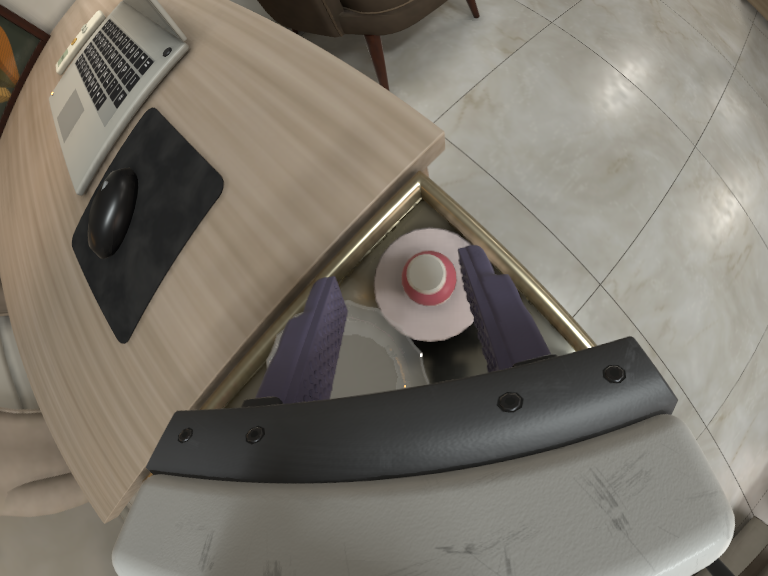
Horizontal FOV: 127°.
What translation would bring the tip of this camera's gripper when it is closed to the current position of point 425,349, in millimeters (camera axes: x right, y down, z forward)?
(25, 51, 112)

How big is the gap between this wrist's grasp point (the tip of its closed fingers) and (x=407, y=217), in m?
0.131

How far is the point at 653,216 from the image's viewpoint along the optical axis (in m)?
0.875

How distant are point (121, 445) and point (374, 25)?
1044 mm

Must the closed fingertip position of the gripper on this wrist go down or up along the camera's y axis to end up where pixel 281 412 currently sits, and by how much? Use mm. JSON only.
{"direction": "down", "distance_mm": 29}

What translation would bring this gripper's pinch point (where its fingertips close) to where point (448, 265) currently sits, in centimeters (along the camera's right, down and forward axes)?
(3.4, -1.1, 6.4)

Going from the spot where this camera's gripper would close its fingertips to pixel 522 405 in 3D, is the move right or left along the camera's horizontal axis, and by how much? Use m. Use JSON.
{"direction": "right", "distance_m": 0.017}

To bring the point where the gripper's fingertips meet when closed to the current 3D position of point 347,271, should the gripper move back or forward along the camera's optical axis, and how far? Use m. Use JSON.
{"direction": "forward", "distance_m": 0.124}

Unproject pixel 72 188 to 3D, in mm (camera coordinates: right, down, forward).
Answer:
(-435, -139, 332)

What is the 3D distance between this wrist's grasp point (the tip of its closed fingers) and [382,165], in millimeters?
134

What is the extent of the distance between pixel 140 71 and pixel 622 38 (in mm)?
1579

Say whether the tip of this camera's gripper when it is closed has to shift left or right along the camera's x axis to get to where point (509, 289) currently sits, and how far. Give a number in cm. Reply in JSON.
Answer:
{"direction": "right", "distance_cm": 3.3}

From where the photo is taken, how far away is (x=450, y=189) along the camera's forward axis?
1000mm

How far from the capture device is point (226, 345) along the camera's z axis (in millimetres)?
268

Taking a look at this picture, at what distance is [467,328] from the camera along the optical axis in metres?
0.259

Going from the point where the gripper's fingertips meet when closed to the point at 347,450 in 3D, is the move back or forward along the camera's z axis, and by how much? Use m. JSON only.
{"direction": "back", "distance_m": 0.096}

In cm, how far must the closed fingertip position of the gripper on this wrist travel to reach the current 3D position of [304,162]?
16.5

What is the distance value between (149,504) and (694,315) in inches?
52.53

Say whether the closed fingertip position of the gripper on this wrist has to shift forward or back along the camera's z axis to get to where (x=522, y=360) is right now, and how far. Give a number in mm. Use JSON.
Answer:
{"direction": "back", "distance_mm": 74}

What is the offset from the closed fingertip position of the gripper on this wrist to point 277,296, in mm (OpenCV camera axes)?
(-90, 10, 109)
